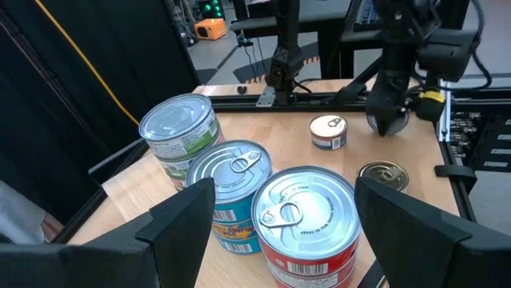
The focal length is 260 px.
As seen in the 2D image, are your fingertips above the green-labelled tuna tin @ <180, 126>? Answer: no
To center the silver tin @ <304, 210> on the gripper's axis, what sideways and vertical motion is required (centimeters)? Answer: right by 2.7, down by 6.2
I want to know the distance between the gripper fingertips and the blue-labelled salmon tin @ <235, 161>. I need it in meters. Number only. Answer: 0.160
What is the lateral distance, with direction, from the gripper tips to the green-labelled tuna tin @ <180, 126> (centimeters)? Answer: left by 9.3
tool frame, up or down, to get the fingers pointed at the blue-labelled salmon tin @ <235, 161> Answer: down
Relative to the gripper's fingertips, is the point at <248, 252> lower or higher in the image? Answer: lower
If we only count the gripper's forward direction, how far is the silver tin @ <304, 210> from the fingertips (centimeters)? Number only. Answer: 7.9
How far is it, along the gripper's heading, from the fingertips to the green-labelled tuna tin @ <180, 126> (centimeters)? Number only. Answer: 16.8
